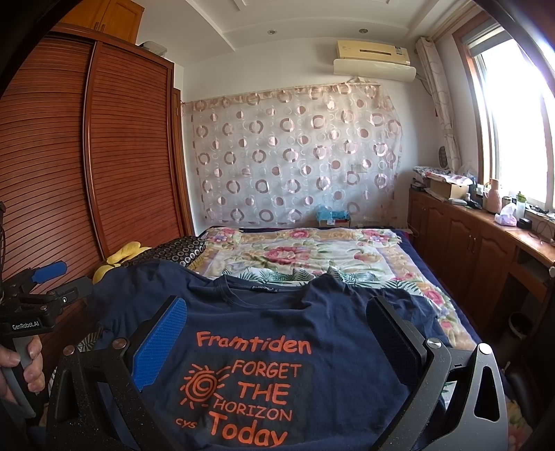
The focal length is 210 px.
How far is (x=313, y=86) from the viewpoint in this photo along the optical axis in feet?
5.575

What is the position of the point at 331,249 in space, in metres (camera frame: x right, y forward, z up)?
(0.317, 1.240, -0.069)

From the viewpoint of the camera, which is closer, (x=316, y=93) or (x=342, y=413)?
(x=342, y=413)

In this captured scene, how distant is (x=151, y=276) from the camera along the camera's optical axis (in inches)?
15.31

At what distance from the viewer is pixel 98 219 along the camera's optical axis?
2.328ft

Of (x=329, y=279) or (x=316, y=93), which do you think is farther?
(x=316, y=93)

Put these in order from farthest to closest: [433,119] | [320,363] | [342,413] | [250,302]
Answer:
[433,119] > [250,302] > [320,363] > [342,413]

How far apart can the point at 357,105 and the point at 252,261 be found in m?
1.739

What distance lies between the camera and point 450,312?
22.81 inches

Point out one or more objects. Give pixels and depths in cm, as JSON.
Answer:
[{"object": "navy T-shirt", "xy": [264, 333], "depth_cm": 33.1}, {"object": "bed", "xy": [312, 253], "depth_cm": 121.3}]

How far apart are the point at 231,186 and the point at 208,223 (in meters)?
0.526

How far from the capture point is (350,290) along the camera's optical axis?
1.342 feet

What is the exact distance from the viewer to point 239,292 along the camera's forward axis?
444 mm

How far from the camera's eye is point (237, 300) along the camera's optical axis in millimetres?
416

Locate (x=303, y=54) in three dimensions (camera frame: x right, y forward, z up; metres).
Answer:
(0.261, 1.593, 1.858)

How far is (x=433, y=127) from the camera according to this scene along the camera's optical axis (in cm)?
159.1

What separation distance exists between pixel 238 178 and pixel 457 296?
2210 mm

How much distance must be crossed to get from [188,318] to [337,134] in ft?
6.542
